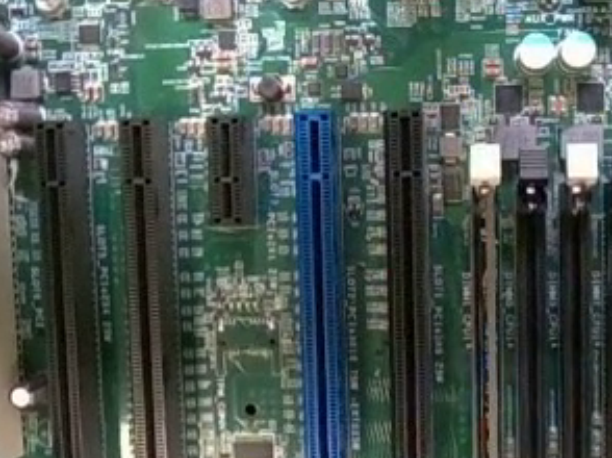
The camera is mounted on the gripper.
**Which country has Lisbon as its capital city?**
Portugal

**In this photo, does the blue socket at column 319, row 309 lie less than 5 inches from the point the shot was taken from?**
No.

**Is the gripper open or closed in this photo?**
No gripper is visible in this photo, so its state cannot be determined.

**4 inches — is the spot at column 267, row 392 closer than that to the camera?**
No.

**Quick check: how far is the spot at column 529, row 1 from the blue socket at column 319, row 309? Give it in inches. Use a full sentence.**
A string stretched from the spot at column 529, row 1 to the blue socket at column 319, row 309 would measure 3.4 inches.

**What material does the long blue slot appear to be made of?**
The long blue slot appears to be made mainly of plastic.

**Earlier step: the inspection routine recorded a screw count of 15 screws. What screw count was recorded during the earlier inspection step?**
The recorded screw count was 15 screws.

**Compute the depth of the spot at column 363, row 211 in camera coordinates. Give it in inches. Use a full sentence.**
The camera's distance to the spot at column 363, row 211 comes out to 7.7 inches.

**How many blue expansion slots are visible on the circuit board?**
There is one blue expansion slot visible.

